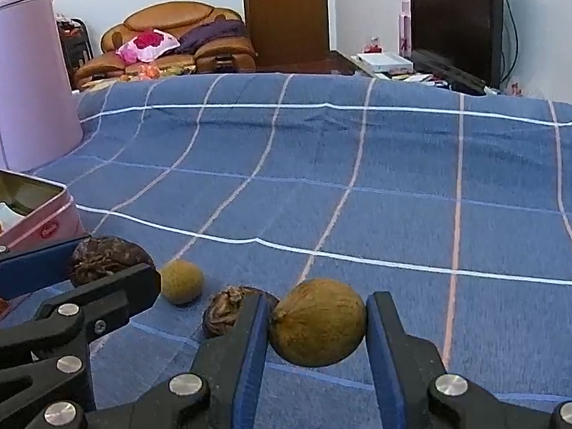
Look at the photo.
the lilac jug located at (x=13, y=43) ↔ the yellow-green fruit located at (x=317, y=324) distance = 48.1 cm
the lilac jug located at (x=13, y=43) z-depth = 37.2 cm
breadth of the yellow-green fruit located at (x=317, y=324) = 2.8 cm
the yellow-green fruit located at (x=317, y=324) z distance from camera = 11.2 cm
